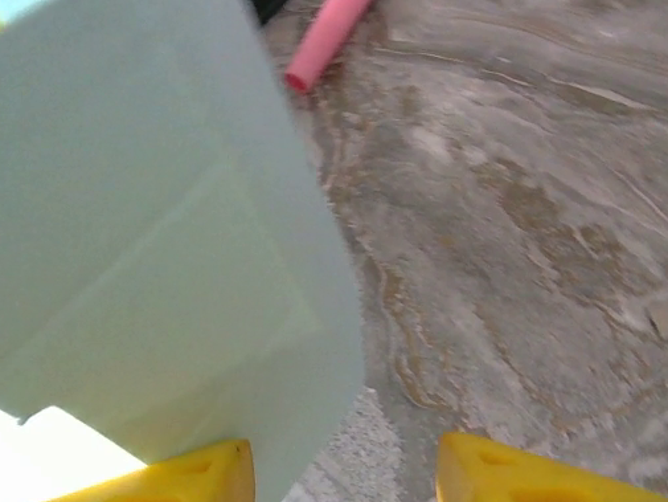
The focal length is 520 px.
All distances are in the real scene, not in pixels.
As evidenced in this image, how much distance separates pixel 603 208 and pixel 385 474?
7.41 inches

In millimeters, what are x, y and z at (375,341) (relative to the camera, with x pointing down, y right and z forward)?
(49, 22, 279)

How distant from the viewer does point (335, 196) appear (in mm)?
337

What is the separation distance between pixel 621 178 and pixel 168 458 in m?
0.298

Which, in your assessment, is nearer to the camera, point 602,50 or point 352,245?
point 352,245

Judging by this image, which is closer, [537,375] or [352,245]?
[537,375]

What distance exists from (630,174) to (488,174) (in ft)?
0.260

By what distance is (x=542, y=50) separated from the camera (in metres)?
0.362

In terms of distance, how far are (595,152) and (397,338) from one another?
16.5 centimetres

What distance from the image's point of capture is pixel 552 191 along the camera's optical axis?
30.2cm

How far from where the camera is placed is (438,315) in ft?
0.914

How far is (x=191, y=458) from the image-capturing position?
0.082 metres

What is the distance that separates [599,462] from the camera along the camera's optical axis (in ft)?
0.737

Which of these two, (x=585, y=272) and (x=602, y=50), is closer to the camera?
(x=585, y=272)

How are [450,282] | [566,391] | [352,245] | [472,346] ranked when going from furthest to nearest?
[352,245] > [450,282] > [472,346] > [566,391]

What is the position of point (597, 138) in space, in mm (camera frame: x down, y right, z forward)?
(-69, 161, 314)

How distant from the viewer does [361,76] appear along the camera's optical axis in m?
0.391

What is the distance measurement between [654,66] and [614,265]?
153mm

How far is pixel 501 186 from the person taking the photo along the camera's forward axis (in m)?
0.312

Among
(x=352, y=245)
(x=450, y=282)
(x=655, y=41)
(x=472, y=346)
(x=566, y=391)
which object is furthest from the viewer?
(x=655, y=41)

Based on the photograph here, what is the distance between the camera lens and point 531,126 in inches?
13.00

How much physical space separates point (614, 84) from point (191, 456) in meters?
0.352

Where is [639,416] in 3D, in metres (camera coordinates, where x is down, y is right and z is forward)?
(0.075, 0.139, 0.230)
